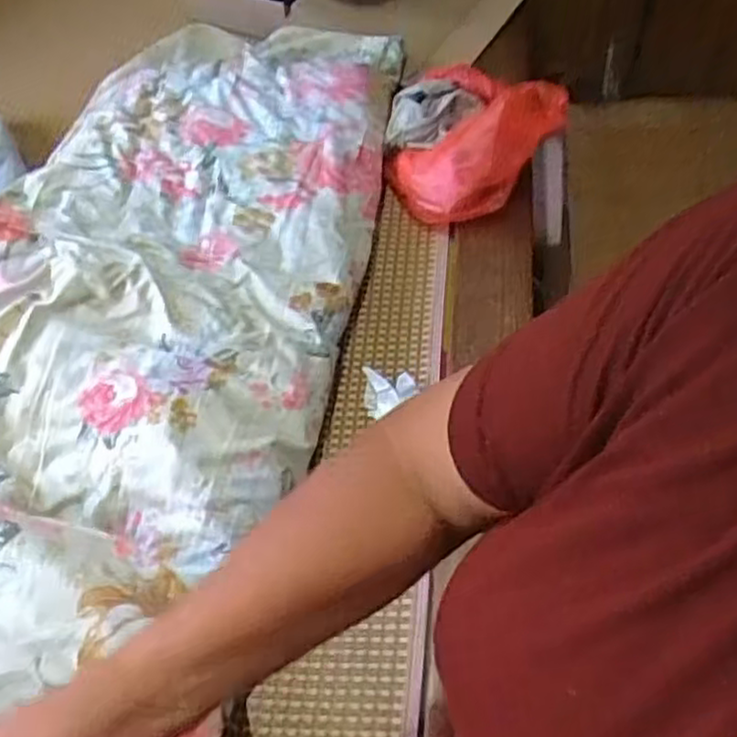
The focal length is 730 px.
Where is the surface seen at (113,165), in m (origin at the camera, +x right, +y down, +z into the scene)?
(-0.351, -0.280, 1.012)

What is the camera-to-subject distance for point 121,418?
0.77 meters

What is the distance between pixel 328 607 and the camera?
0.39 meters

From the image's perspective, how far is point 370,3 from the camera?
4.289 feet

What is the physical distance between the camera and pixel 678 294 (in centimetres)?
25.8

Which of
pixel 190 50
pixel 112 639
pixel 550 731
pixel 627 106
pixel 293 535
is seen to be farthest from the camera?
pixel 627 106

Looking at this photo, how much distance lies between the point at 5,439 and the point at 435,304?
535mm

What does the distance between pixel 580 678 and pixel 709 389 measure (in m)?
0.11

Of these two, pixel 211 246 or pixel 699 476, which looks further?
pixel 211 246

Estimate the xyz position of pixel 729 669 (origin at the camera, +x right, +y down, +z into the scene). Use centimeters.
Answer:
(10.6, 8.8, 21.5)

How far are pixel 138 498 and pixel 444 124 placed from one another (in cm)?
67.6

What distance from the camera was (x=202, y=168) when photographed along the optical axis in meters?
1.02

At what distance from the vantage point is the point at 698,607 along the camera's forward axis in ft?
0.74

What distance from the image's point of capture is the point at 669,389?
0.817 ft

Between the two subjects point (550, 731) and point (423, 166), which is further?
point (423, 166)

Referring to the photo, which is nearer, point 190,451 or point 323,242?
point 190,451

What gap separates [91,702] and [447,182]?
2.573ft

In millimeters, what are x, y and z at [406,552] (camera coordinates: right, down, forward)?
(20, 98, 392)

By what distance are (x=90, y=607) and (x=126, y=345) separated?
0.992 ft

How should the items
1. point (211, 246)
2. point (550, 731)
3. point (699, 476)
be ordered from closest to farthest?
point (699, 476) < point (550, 731) < point (211, 246)

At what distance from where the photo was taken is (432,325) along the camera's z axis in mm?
946

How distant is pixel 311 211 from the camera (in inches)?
38.45

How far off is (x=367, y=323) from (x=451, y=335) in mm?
135
